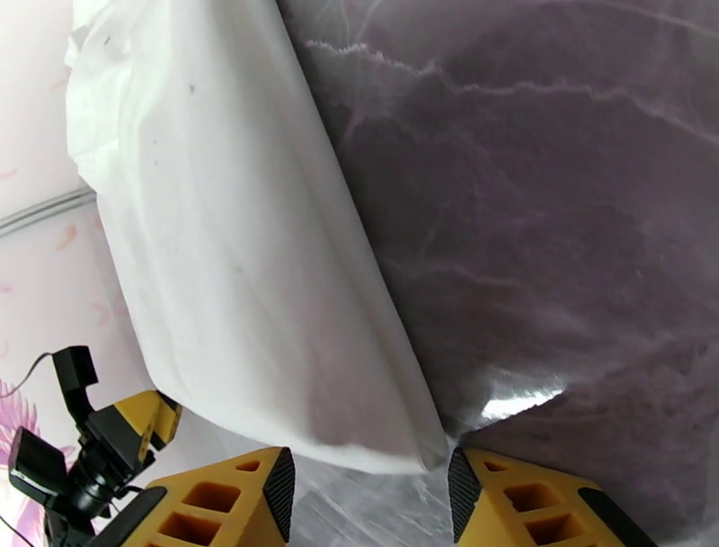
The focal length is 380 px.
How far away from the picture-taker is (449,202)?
0.228 ft

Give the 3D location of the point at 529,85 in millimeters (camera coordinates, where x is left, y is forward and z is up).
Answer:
(-26, 51, 31)

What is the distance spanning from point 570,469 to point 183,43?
0.441ft

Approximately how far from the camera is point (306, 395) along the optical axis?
0.09 m

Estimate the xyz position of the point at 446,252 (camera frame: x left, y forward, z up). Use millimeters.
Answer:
(-15, 74, 5)

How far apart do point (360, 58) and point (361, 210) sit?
0.03m

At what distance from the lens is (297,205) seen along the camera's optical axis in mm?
74

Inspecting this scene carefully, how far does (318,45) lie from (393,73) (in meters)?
0.02

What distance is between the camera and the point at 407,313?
8.6 centimetres

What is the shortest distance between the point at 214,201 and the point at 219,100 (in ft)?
0.08

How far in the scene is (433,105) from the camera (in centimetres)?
6.4

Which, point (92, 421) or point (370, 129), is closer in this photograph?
point (370, 129)

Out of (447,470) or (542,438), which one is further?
(447,470)

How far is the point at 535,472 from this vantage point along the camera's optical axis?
70 millimetres

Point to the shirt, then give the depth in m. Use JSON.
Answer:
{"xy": [242, 251], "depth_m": 0.086}

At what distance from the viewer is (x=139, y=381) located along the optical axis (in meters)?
0.68

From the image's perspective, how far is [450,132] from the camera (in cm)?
6.4

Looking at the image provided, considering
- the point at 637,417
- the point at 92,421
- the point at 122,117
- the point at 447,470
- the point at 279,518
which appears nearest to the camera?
the point at 637,417
